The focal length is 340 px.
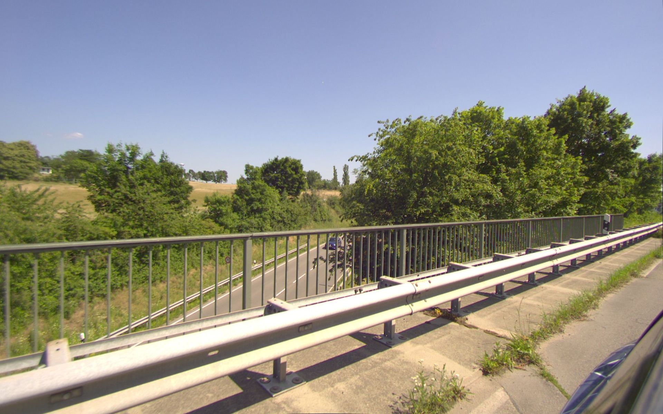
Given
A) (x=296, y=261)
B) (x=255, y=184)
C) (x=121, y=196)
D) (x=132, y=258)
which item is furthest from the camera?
(x=255, y=184)

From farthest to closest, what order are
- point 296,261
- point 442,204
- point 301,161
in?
point 301,161
point 296,261
point 442,204

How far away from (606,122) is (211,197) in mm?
37945

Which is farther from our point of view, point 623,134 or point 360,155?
point 623,134

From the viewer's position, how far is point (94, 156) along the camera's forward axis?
26.5 metres

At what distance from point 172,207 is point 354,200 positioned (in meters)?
19.9

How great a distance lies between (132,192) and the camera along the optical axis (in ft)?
91.0

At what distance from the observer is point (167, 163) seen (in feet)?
107

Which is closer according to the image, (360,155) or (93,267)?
(360,155)

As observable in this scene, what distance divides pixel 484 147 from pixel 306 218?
179 ft

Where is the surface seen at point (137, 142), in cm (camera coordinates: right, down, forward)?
(-1589, -493, 2879)

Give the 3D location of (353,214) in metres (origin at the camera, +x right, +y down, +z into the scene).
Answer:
(1.15, 0.50, 15.17)

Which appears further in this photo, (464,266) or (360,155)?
(360,155)

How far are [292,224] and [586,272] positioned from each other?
5187 centimetres

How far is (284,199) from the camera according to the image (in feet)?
192

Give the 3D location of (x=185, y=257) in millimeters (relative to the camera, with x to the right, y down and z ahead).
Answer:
(-13194, 4872, 31861)

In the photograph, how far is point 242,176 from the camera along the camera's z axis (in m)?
48.9

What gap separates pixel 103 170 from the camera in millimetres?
27738

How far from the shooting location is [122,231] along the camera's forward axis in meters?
25.0

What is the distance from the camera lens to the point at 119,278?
24085 millimetres

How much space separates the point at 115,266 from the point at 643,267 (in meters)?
28.5

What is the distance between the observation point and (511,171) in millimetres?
14967

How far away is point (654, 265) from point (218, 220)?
3818cm
